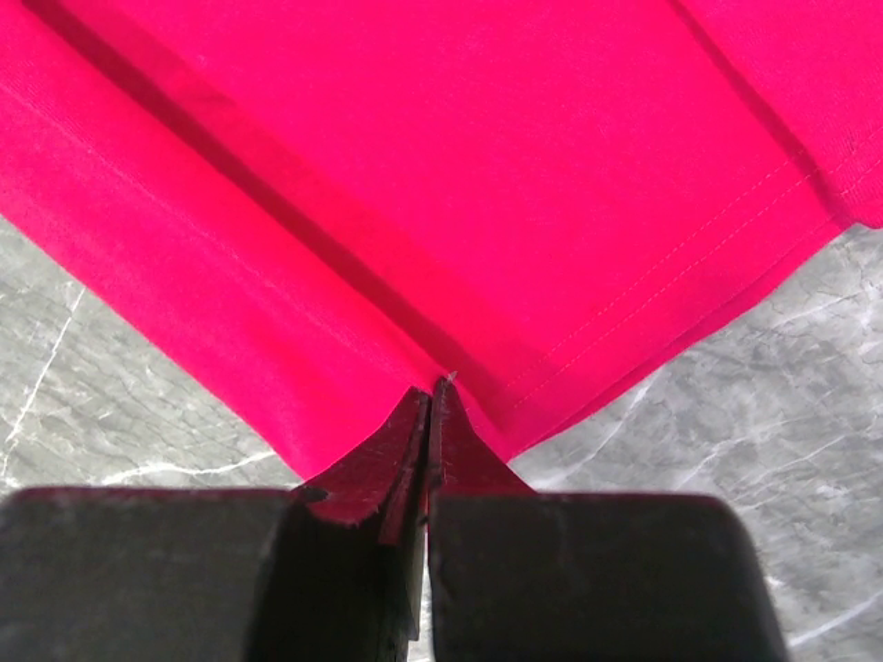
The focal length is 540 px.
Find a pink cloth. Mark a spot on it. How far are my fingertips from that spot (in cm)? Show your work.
Where the fingertips would meet: at (433, 395), depth ≈ 14.9 cm
Pink cloth: at (345, 203), depth ≈ 15.4 cm
Ahead = object depth - fingertip depth = 15.4 - 14.9 = 0.5 cm
Right of the fingertips ≈ -2.5 cm
Down from the fingertips ≈ -5.4 cm
Total distance = √(ahead² + right² + down²) = √(0.5² + (-2.5)² + (-5.4)²) = 6.0 cm
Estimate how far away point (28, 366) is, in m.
0.19
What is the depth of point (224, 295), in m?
0.17
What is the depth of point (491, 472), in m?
0.09
